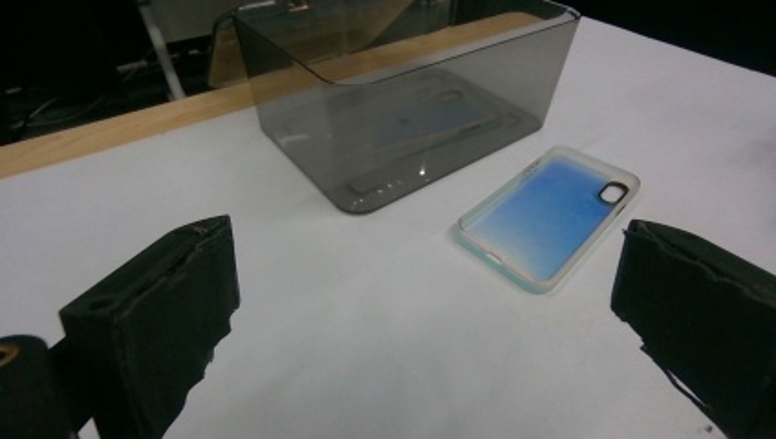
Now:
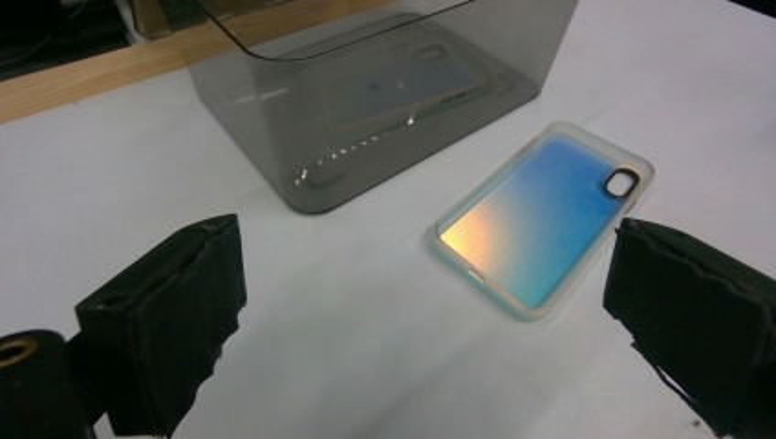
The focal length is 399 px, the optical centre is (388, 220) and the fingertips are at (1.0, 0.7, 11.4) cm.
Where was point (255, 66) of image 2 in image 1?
[328, 91]
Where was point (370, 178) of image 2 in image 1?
[404, 188]
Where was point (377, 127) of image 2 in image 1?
[410, 149]
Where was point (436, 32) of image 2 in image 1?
[453, 80]
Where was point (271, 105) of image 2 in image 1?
[335, 122]
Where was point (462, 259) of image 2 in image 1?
[482, 245]
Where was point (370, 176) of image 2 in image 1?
[404, 186]
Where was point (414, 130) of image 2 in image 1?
[439, 153]
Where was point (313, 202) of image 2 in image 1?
[358, 205]
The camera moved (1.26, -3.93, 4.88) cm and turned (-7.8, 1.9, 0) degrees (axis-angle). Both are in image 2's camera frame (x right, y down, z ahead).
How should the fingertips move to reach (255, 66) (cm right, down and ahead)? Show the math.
Match in image 1: (328, 91)
Lens distortion: small
Corrected for the turn = (328, 91) rotated by (7.8, -1.9, 0) degrees = (311, 27)
Disparity in x = 311 - 255 = 56 px
Pixels from centre = 311 - 388 = -77 px
Depth = (focal length × move right - pixels from centre × move ahead) / disparity = (399 × 1.26 - (-77) × 4.88) / 56 = (502.74 - (-375.76)) / 56 = 878.5 / 56 = 15.7 cm
Right of the camera = (x - centre x) × depth / focal length = (255 - 388) × 15.7 / 399 = -5.2 cm
Down from the camera = (y - centre y) × depth / focal length = (66 - 220) × 15.7 / 399 = -6.1 cm
From the fingertips = (right, down, depth) - fingertips = (-5.2, -6.1, 15.7) - (1.0, 0.7, 11.4) = (-6.2, -6.8, 4.3) cm
If I closed now, would that point be between the fingertips? no
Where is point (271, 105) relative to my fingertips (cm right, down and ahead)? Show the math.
Match in image 1: (335, 122)
Lens distortion: small
Corrected for the turn = (335, 122) rotated by (7.8, -1.9, 0) degrees = (319, 61)
Disparity in x = 319 - 271 = 48 px
Pixels from centre = 319 - 388 = -69 px
Depth = (focal length × move right - pixels from centre × move ahead) / disparity = (399 × 1.26 - (-69) × 4.88) / 48 = (502.74 - (-336.72)) / 48 = 839.46 / 48 = 17.5 cm
Right of the camera = (x - centre x) × depth / focal length = (271 - 388) × 17.5 / 399 = -5.1 cm
Down from the camera = (y - centre y) × depth / focal length = (105 - 220) × 17.5 / 399 = -5.0 cm
From the fingertips = (right, down, depth) - fingertips = (-5.1, -5.0, 17.5) - (1.0, 0.7, 11.4) = (-6.1, -5.7, 6.1) cm
If I closed now, would that point be between the fingertips? no
